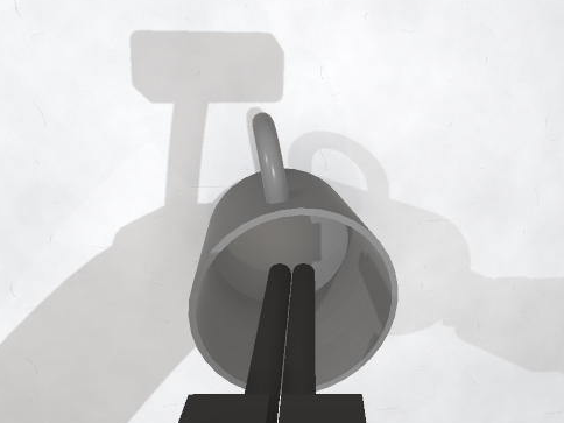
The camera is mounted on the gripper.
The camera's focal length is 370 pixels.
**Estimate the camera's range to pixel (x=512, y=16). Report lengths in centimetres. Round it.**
About 21 centimetres from the camera.

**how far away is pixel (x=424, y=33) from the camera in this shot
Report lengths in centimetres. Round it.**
Maybe 21 centimetres.

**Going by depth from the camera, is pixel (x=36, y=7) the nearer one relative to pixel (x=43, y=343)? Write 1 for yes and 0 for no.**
1

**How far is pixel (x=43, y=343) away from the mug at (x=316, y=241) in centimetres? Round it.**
I'd say 18 centimetres.

